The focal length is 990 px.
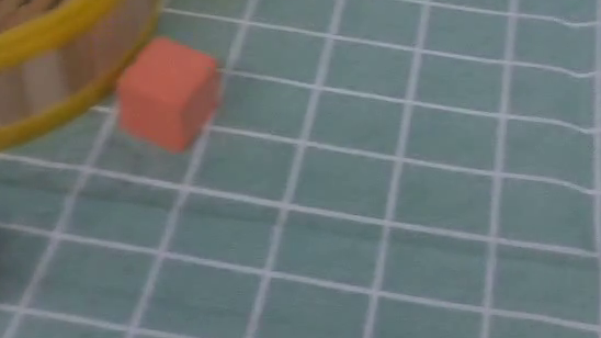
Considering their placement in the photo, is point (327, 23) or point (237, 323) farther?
point (327, 23)

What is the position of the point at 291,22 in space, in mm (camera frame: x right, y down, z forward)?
(-5, -81, 544)

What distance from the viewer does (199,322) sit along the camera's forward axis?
1.379ft

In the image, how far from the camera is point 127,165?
473mm

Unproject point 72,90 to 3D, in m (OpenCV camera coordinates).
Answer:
(-0.106, -0.037, 0.461)

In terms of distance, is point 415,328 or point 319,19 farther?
point 319,19

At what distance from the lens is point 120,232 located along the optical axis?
0.450 m

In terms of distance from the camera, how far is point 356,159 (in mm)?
479

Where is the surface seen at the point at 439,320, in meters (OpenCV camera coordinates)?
(0.058, 0.063, 0.417)

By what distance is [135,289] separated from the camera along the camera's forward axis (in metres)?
0.430

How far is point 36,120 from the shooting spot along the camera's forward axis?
459mm

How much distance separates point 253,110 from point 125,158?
0.070m

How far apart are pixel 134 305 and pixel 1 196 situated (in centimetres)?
8.8

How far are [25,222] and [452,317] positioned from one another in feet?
0.637

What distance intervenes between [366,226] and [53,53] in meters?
0.160

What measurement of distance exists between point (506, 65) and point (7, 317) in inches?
10.74

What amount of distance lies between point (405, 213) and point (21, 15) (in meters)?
0.216

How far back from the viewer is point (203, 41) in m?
0.536

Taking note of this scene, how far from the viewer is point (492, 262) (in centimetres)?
43.3

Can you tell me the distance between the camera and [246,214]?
0.461 meters
